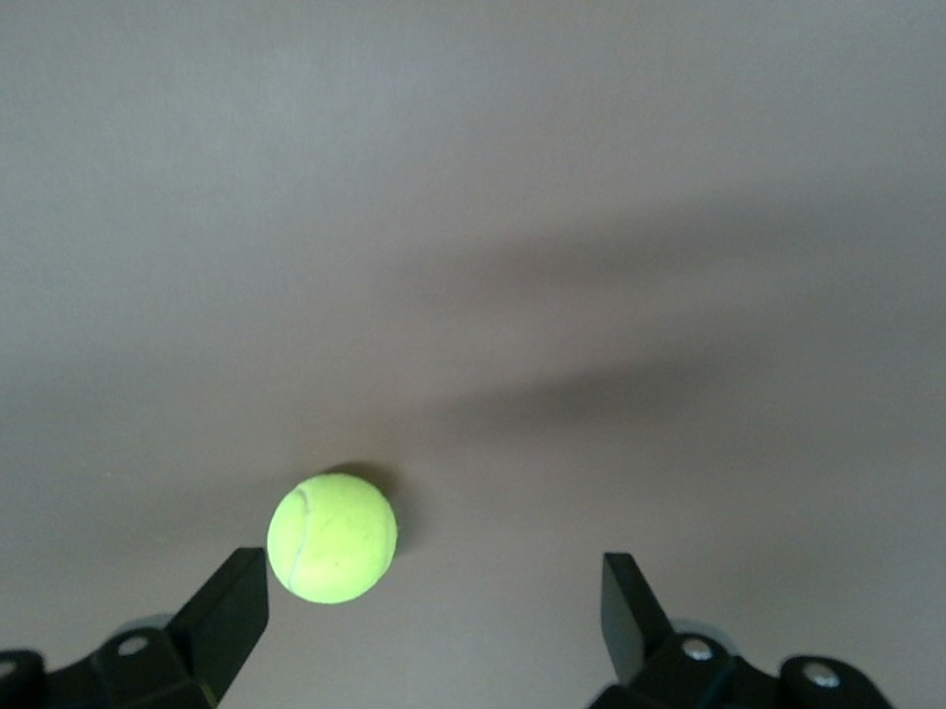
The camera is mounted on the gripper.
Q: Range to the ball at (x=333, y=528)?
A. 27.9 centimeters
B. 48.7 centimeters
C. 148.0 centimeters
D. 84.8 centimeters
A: A. 27.9 centimeters
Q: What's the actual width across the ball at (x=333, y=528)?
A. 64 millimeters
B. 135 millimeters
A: A. 64 millimeters
